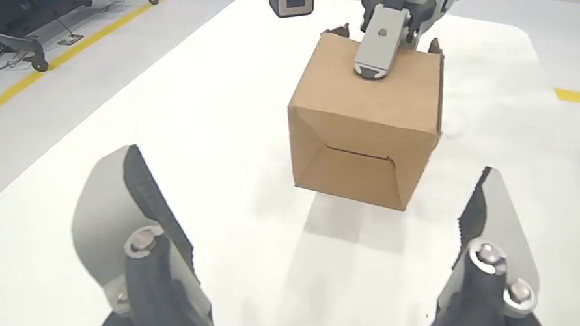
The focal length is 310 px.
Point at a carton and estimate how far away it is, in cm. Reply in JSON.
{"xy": [373, 97], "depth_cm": 17.4}
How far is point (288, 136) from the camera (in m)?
0.366
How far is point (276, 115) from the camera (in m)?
0.391
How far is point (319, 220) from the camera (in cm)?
28.7
